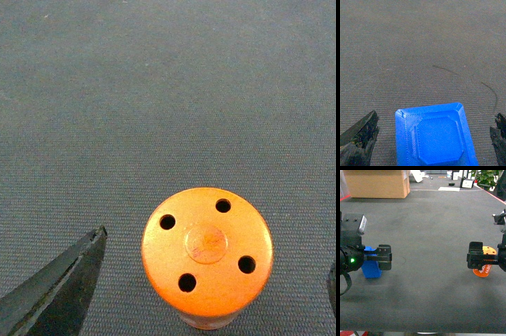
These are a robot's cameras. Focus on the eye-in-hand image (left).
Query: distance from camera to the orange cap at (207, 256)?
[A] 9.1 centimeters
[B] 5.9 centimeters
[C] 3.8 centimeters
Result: [A] 9.1 centimeters
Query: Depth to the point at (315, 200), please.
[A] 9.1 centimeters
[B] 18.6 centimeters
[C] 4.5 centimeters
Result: [B] 18.6 centimeters
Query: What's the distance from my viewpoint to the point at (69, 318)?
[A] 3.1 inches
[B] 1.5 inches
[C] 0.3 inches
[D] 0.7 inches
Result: [A] 3.1 inches
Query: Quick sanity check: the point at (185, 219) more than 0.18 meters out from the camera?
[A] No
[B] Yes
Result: [A] No
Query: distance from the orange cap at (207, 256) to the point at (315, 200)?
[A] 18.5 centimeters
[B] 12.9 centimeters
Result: [B] 12.9 centimeters
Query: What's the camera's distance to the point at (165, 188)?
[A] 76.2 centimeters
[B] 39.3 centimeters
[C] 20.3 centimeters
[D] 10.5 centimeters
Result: [C] 20.3 centimeters
